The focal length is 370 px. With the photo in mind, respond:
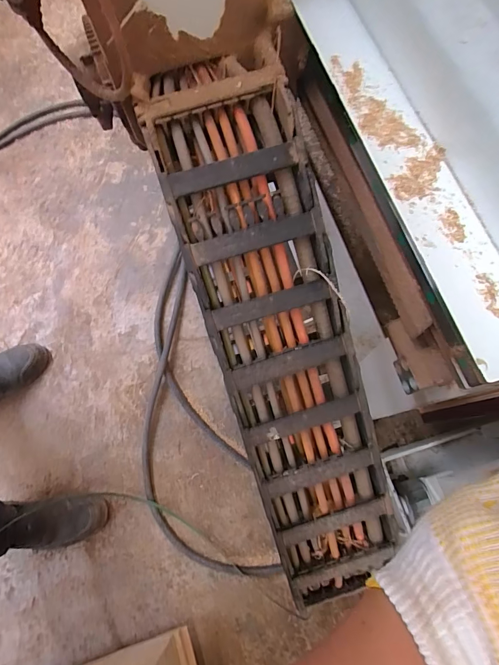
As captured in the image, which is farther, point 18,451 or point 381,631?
point 18,451

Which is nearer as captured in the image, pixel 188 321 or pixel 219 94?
pixel 219 94

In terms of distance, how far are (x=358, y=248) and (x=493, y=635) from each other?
877 mm

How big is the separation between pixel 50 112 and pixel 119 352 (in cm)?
82.0

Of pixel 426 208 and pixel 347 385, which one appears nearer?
pixel 426 208

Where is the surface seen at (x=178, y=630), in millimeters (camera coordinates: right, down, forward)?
(-131, 552, 690)

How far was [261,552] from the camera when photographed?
0.784 m

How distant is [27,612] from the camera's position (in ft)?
2.543

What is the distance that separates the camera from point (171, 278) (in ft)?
3.215

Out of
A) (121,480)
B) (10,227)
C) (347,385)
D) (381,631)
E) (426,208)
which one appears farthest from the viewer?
(10,227)

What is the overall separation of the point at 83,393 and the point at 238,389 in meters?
0.653

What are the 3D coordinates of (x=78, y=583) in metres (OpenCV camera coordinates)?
(-0.359, 0.528, 0.784)

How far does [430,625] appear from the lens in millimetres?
200

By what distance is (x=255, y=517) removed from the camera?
0.806 m

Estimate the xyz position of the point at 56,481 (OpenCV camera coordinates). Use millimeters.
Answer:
(-438, 339, 850)

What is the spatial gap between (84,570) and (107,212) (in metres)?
0.886

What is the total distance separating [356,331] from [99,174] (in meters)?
0.867

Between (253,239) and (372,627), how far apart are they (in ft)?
1.012

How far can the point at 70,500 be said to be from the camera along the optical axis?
31.01 inches

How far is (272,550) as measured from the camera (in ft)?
2.579

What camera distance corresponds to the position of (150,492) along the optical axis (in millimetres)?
823

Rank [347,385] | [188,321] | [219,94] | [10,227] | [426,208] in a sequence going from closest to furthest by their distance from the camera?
1. [426,208]
2. [219,94]
3. [347,385]
4. [188,321]
5. [10,227]

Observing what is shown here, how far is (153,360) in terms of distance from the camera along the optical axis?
3.023 feet
